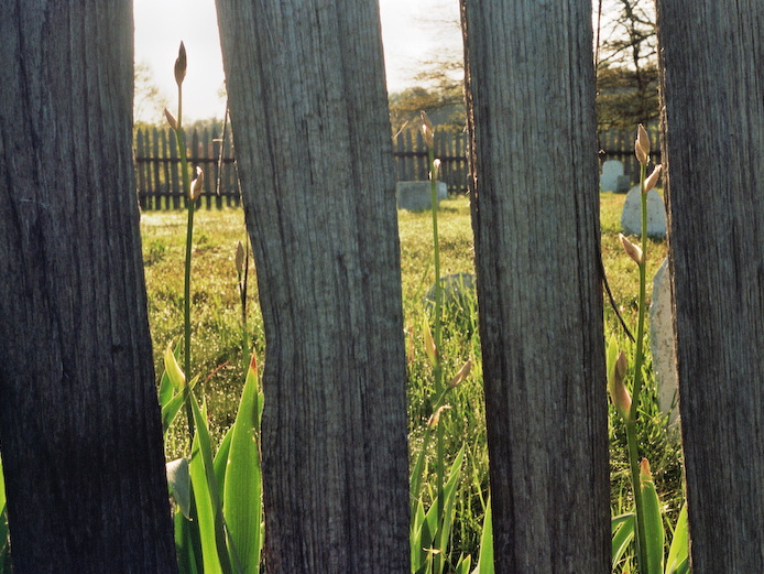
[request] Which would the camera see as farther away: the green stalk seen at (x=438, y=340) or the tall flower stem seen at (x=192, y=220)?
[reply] the green stalk
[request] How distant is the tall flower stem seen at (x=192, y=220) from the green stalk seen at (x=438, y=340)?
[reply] about 267 millimetres
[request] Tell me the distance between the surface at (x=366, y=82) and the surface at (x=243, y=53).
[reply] about 95 millimetres
